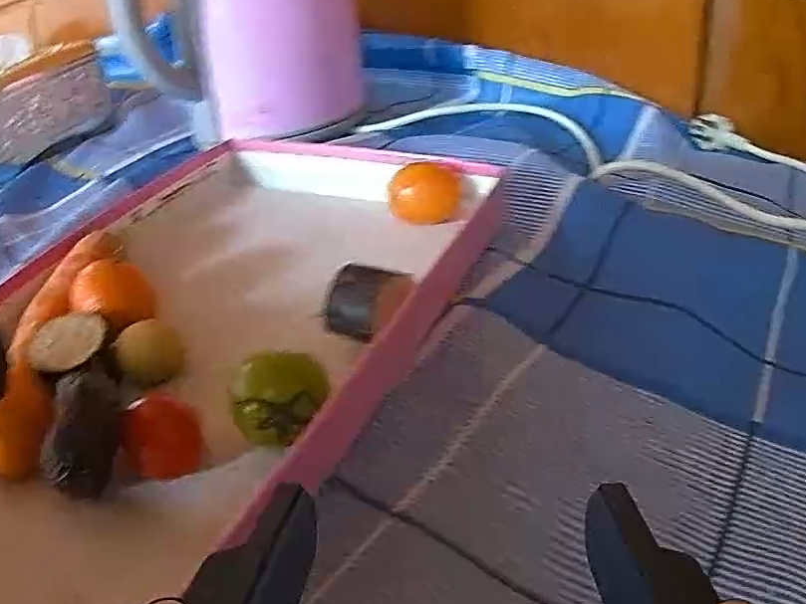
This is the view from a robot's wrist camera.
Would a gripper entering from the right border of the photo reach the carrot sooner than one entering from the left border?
No

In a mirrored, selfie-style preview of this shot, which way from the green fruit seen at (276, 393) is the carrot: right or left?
Right

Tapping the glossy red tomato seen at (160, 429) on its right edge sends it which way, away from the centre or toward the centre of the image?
Away from the centre

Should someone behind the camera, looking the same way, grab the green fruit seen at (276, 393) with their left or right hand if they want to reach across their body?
Right

